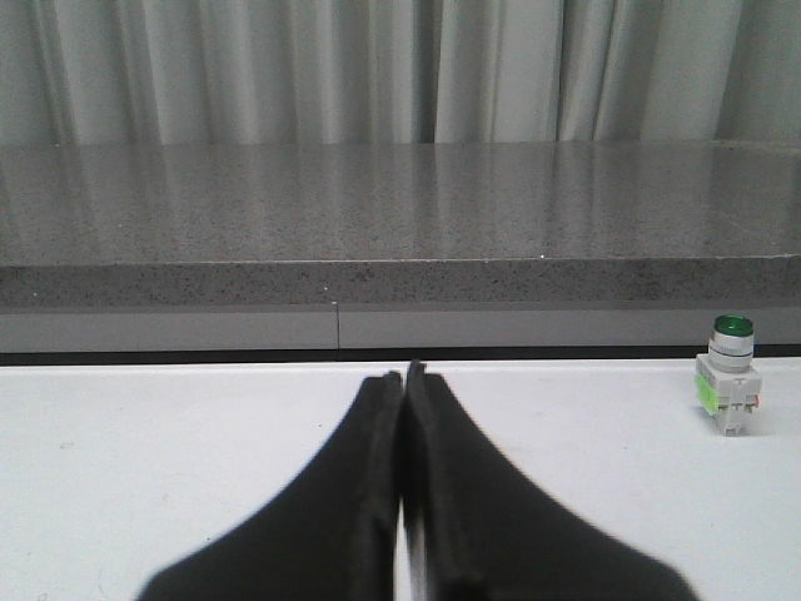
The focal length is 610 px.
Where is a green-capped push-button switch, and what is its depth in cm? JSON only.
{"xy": [729, 392], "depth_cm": 42.4}
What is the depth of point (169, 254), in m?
0.530
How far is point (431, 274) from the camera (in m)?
0.514
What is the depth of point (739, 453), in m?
0.418
